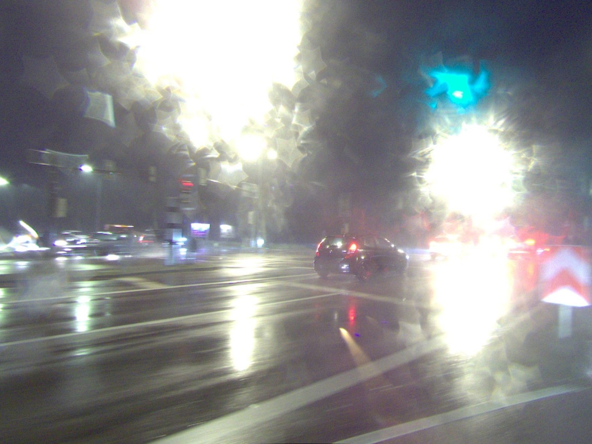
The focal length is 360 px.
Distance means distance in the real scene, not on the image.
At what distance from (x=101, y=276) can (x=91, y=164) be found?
16809mm

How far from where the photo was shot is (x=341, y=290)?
8.87m

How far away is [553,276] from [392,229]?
6368mm

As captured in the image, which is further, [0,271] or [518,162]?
[0,271]

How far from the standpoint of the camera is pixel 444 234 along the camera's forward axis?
68.0ft

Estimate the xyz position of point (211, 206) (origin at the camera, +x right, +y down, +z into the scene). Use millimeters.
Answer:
(-11725, -2053, 51176)

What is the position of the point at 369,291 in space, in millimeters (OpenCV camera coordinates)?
(1816, 1632, 8890)

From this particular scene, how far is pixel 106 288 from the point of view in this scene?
866 centimetres

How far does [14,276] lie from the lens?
33.0 feet

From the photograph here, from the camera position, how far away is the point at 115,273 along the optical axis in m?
11.8

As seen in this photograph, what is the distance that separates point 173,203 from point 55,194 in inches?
537

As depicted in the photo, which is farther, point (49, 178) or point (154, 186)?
point (154, 186)

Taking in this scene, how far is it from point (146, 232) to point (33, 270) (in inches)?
412

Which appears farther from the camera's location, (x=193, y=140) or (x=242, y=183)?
(x=242, y=183)

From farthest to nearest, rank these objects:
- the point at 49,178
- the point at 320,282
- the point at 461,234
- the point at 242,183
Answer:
the point at 461,234
the point at 242,183
the point at 49,178
the point at 320,282

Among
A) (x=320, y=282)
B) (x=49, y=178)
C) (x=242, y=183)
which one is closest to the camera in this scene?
(x=320, y=282)

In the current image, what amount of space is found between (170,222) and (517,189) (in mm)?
11953

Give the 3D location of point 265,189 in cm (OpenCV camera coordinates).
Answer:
(-376, -385, 4608)

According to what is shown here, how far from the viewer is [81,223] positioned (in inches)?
3148

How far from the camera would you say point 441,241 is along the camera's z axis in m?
20.4

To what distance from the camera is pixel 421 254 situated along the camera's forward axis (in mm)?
21037

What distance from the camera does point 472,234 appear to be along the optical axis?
1496 inches

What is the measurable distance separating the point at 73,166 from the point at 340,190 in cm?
3012
